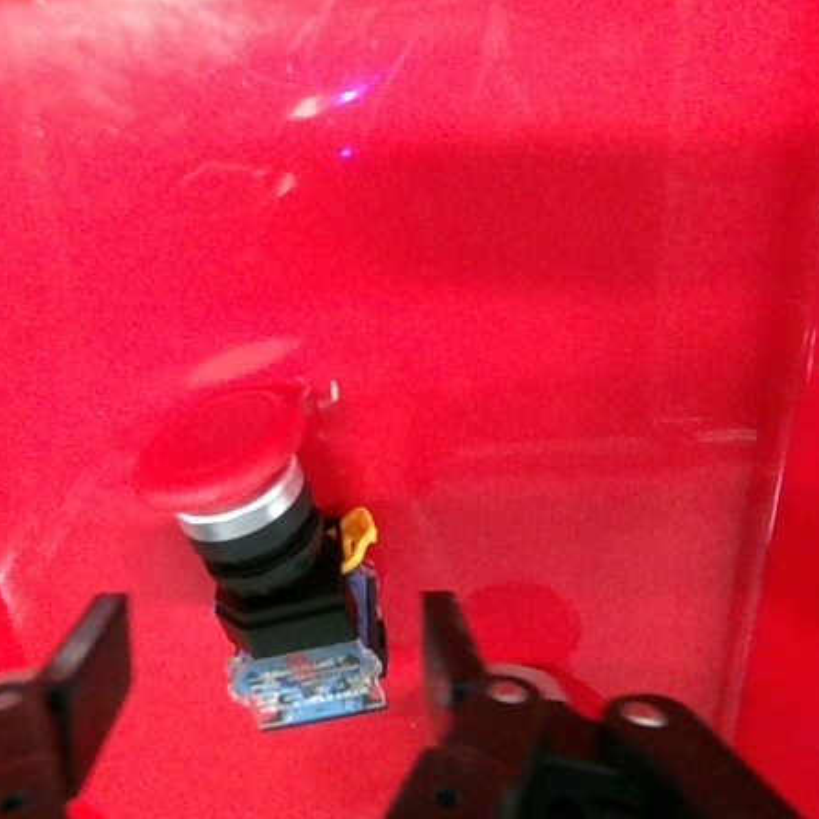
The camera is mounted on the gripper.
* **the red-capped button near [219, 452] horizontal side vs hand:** Left
